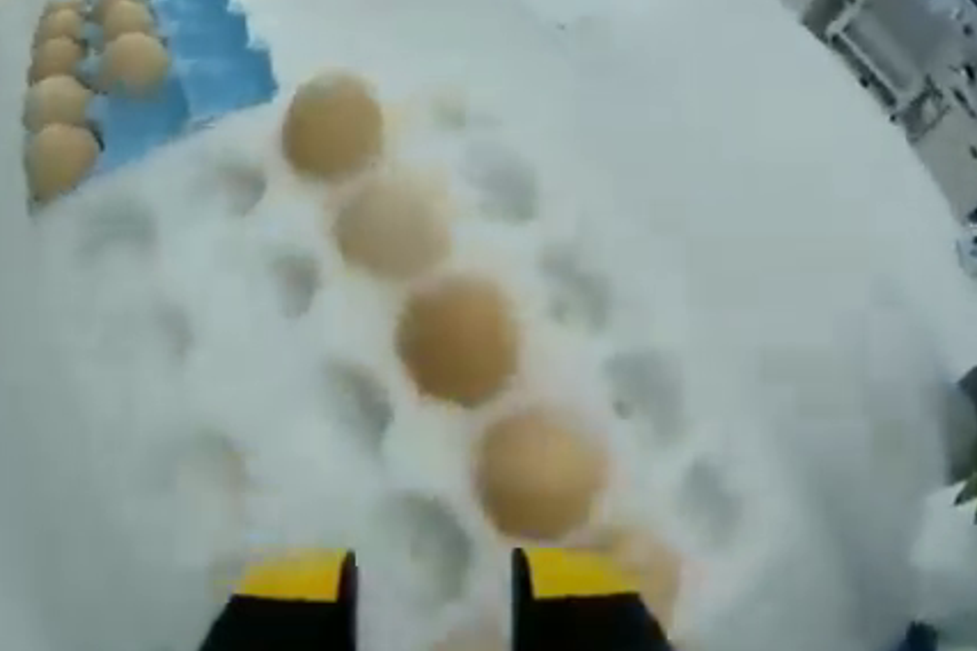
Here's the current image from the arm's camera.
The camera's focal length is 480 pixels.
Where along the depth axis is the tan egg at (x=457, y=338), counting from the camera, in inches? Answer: 5.9 inches
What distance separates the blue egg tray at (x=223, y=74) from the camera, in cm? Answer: 21.4 centimetres
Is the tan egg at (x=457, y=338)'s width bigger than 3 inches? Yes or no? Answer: No
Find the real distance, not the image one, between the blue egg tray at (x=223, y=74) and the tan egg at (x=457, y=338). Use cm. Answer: 19.2 centimetres
